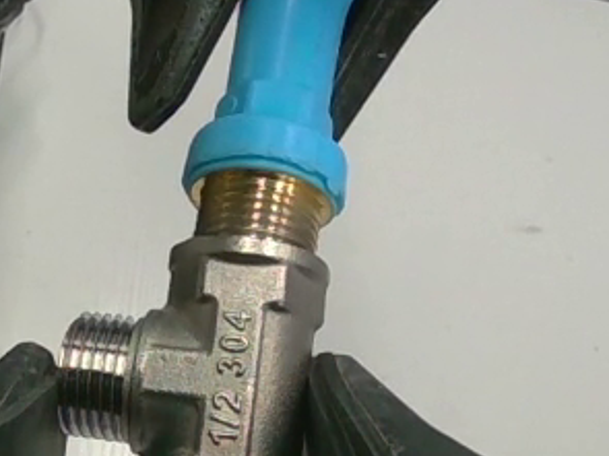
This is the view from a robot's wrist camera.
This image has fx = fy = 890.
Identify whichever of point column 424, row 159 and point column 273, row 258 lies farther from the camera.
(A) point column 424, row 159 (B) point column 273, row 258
(A) point column 424, row 159
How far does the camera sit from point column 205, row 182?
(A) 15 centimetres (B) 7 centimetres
(A) 15 centimetres
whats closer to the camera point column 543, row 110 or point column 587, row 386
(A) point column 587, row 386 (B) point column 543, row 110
(A) point column 587, row 386
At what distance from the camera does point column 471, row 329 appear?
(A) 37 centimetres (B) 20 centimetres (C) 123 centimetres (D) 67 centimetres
(D) 67 centimetres
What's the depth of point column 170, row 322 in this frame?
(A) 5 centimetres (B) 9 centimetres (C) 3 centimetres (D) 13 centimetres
(D) 13 centimetres
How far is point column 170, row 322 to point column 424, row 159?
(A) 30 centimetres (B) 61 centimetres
(B) 61 centimetres
